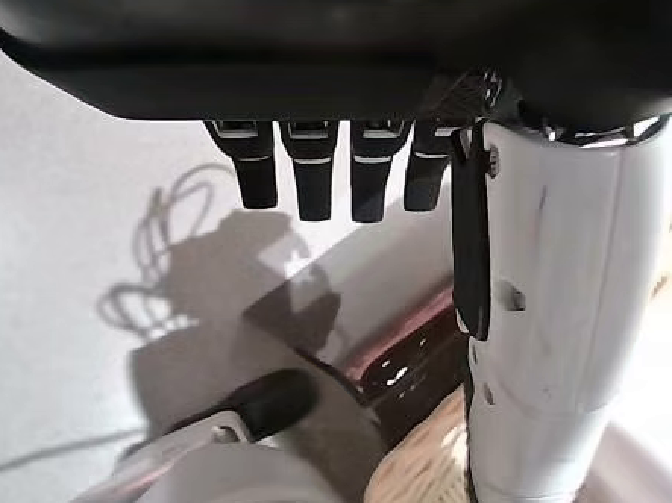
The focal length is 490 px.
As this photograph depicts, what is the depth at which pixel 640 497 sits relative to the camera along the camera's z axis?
0.238 m

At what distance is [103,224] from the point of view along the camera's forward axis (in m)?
0.543

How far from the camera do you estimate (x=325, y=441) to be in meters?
0.564

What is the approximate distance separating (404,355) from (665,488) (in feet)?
1.061

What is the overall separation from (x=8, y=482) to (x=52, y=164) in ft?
1.085

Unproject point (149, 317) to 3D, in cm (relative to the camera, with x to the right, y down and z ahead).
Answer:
(-20.5, 7.3, 54.1)

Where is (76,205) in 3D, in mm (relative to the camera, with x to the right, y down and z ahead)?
(-283, -50, 540)

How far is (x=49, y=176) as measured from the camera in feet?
1.765

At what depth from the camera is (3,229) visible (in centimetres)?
52.3

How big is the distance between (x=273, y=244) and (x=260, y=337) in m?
0.108

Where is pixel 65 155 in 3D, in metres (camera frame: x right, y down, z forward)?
(-0.297, -0.106, 0.544)

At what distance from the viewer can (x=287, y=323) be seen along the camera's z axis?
1.867 feet

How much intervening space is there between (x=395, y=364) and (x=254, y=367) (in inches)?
6.27

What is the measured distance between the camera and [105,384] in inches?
20.67

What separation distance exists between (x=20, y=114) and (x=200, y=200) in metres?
0.211

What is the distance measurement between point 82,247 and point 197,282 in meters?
0.126

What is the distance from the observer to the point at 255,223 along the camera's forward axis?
574 mm

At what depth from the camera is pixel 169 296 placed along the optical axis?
1.795 feet
